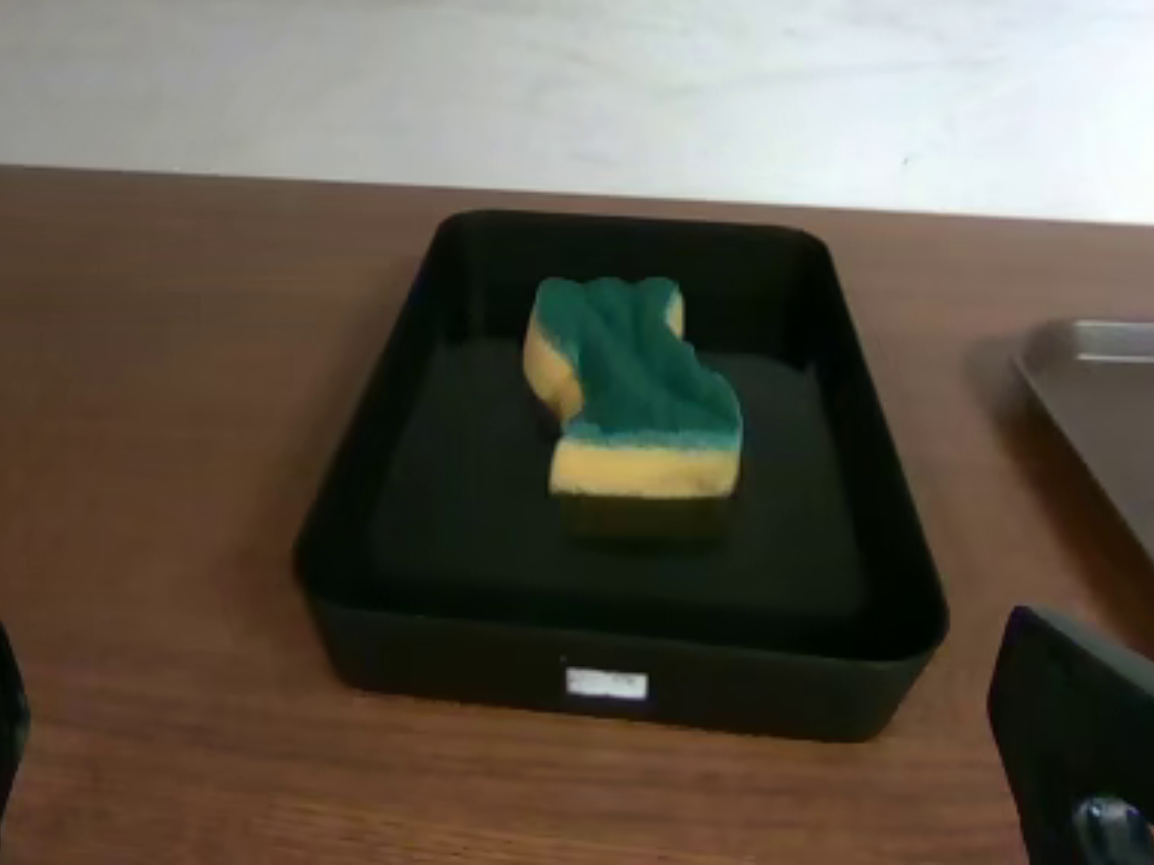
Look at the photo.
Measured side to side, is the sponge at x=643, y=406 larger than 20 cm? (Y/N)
N.
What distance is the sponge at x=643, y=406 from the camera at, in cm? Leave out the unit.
37.1
